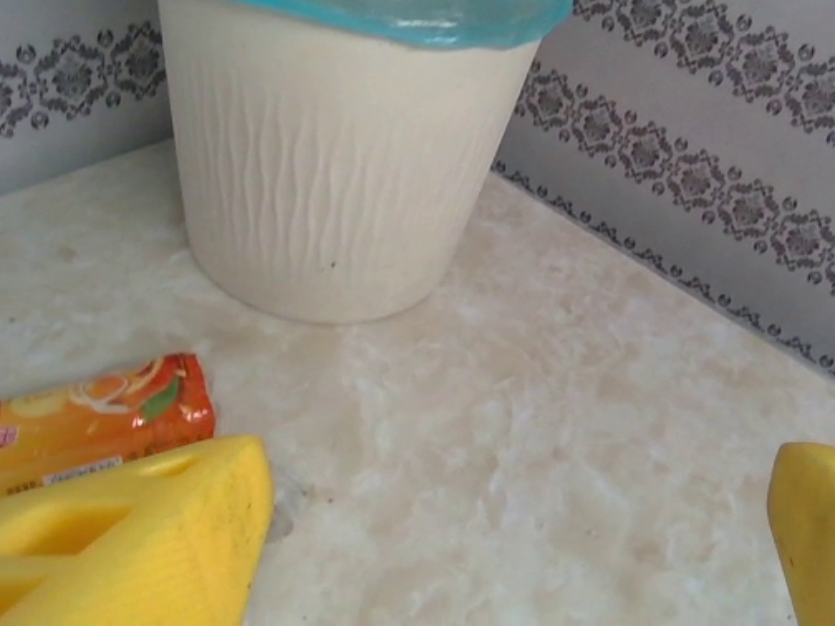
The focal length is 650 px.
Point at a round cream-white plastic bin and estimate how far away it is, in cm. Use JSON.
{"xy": [337, 149], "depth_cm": 37.0}
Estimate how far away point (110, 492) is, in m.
0.072
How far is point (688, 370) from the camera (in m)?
0.560
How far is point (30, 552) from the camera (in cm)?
6.9
